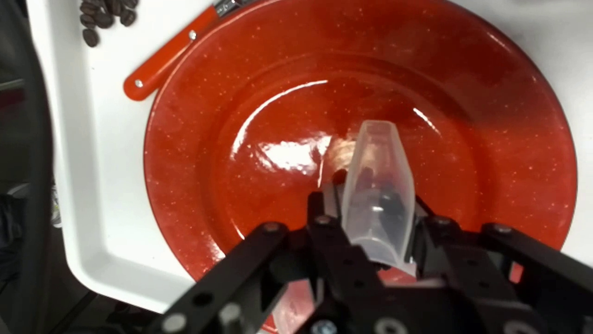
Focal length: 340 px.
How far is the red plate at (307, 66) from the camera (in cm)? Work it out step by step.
Actual span ~ 23.5 cm
Edges: (145, 147), (562, 111)
Span in pixels = sqrt((562 - 145)**2 + (147 - 111)**2) = 419 px
Distance = focal length * actual span / span in pixels = 340 * 23.5 / 419 = 19.1 cm
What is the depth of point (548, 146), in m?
0.17
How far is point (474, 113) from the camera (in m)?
0.18
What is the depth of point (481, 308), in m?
0.08
